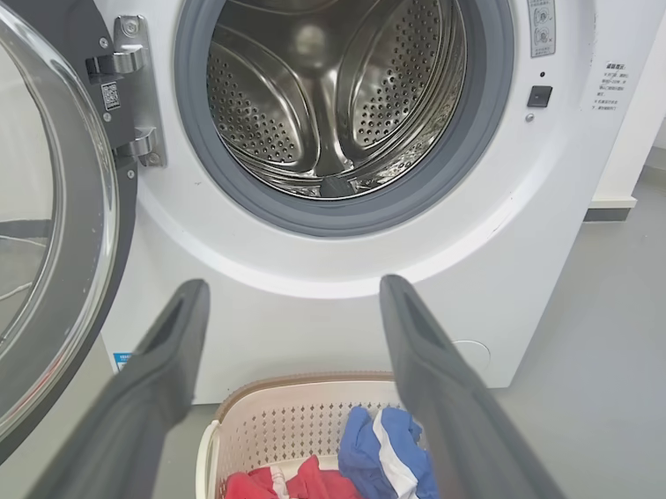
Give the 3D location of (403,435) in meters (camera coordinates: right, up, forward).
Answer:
(0.080, -0.213, 0.492)

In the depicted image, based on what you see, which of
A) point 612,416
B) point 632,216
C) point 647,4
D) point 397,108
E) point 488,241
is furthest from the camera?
point 632,216

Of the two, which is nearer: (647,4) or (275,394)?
(647,4)

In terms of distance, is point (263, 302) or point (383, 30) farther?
point (383, 30)

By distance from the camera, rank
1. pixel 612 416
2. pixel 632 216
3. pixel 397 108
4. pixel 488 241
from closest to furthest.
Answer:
pixel 488 241 → pixel 612 416 → pixel 397 108 → pixel 632 216

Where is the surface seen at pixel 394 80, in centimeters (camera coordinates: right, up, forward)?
(11.3, 31.6, 82.2)

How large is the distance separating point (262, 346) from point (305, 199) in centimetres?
21.2

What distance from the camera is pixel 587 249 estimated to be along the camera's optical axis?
3.747 feet

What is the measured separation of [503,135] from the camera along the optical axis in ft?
1.605

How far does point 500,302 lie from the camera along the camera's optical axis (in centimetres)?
59.8

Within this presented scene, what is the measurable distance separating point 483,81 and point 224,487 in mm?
513

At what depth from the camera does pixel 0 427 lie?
26.2 centimetres

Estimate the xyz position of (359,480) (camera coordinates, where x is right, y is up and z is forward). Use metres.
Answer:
(0.033, -0.287, 0.530)

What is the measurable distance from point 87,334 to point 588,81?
51.4 cm

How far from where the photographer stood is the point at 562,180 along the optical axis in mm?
504

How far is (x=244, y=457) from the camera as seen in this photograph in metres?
0.545

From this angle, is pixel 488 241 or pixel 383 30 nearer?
pixel 488 241

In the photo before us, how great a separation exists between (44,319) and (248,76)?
1.905ft

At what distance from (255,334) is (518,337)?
1.250ft

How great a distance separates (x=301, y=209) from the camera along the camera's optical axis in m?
0.516

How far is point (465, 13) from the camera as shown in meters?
0.436

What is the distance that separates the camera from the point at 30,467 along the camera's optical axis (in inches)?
22.18

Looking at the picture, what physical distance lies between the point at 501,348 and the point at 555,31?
0.425 metres
